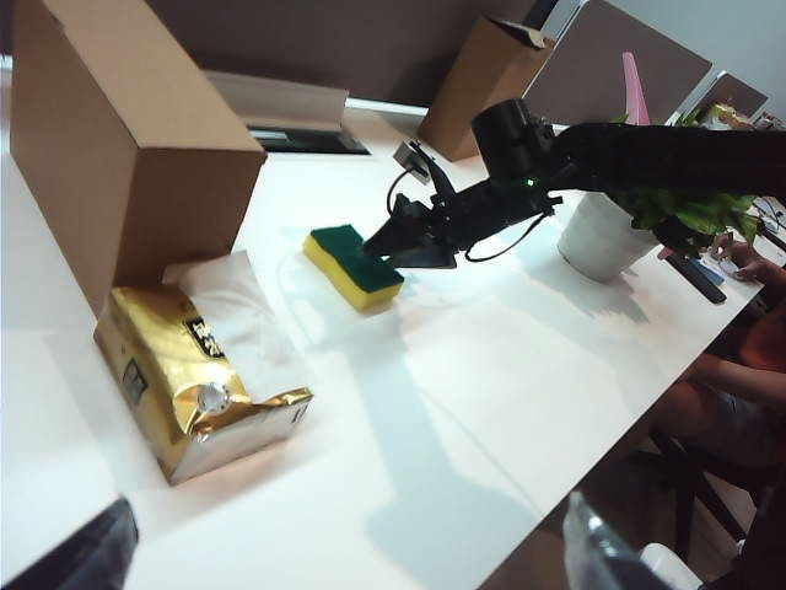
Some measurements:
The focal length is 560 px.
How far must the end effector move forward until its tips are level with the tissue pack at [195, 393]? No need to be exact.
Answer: 22 cm.
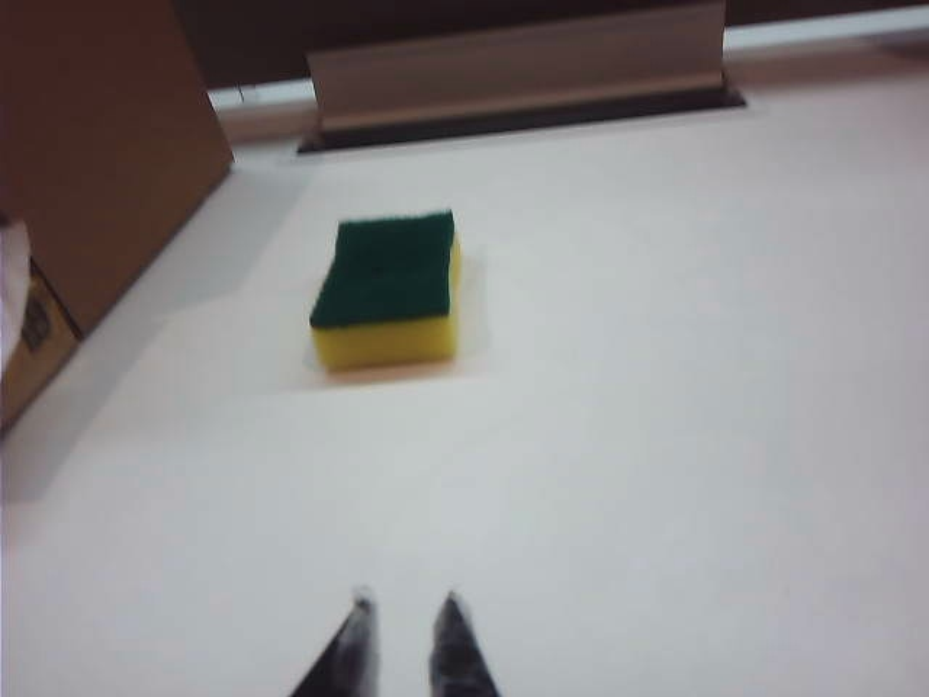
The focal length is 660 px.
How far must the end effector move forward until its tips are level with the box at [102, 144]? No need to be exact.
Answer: 35 cm.
